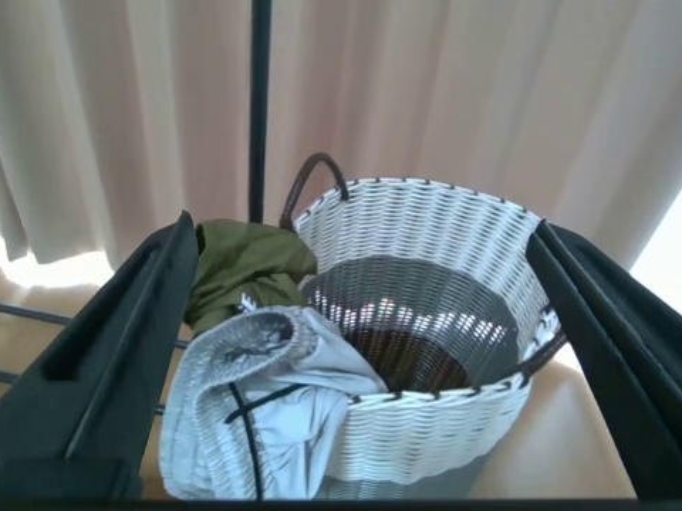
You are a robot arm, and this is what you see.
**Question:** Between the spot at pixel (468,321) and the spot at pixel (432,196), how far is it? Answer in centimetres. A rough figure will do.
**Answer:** approx 23cm

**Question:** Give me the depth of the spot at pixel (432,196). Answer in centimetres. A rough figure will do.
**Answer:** 72cm from the camera.

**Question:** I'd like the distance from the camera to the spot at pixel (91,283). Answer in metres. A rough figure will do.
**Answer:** The camera is 1.07m from the spot at pixel (91,283).

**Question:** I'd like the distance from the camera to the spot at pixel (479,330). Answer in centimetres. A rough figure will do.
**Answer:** The depth is 78cm.

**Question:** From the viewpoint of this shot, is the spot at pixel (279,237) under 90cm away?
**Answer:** Yes.

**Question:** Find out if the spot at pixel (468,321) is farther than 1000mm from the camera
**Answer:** No.

